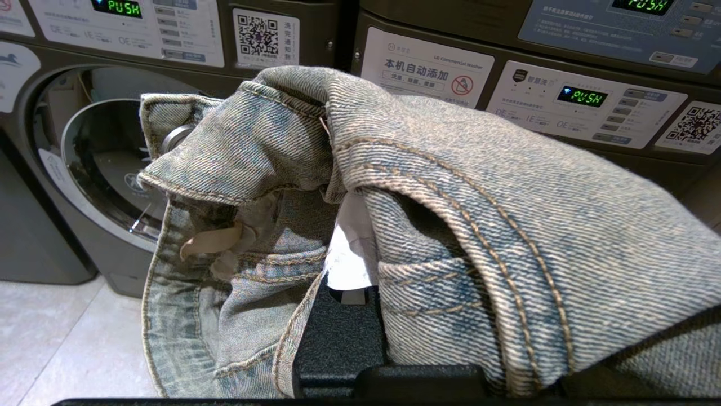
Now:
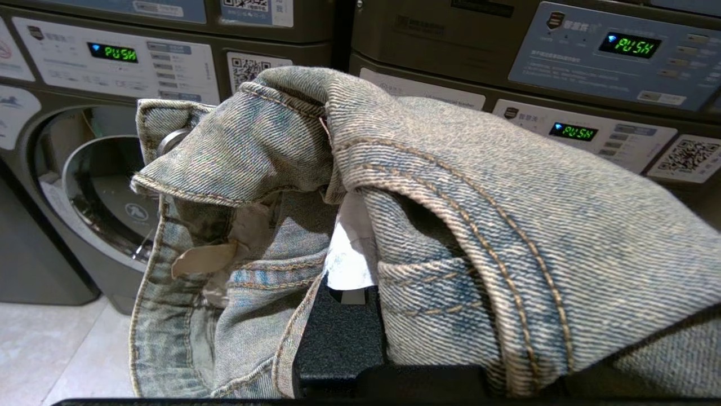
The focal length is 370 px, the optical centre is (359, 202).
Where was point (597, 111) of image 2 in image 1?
[608, 74]
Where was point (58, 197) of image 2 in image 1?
[57, 166]
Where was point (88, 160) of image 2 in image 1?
[87, 125]
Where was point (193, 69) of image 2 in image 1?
[198, 26]
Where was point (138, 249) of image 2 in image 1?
[135, 223]
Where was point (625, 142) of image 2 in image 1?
[634, 109]
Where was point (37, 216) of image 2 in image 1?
[34, 188]
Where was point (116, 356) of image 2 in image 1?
[111, 335]
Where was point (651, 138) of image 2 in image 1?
[661, 104]
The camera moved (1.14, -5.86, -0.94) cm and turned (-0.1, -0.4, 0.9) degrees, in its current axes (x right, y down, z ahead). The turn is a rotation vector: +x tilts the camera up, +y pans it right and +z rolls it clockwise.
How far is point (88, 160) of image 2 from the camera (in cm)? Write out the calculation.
Match in image 1: (87, 125)
Lens distortion: small
With the camera's turn undone = (87, 125) rotated by (0.1, 0.4, -0.9) degrees = (90, 129)
Parallax in y = 129 - 160 = -31 px
Pixels from centre = 129 - 202 = -73 px
Depth = (focal length · move down - pixels from centre · move ahead) / parallax = (370 · (-5.86) - (-73) · (-0.94)) / (-31) = (-2168.2 - 68.62) / (-31) = -2236.82 / (-31) = 72.2 cm
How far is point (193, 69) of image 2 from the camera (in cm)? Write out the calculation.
Match in image 1: (198, 26)
Lens distortion: small
With the camera's turn undone = (198, 26) rotated by (0.1, 0.4, -0.9) degrees = (198, 28)
Parallax in y = 28 - 69 = -41 px
Pixels from centre = 28 - 202 = -174 px
Depth = (focal length · move down - pixels from centre · move ahead) / parallax = (370 · (-5.86) - (-174) · (-0.94)) / (-41) = (-2168.2 - 163.56) / (-41) = -2331.76 / (-41) = 56.9 cm
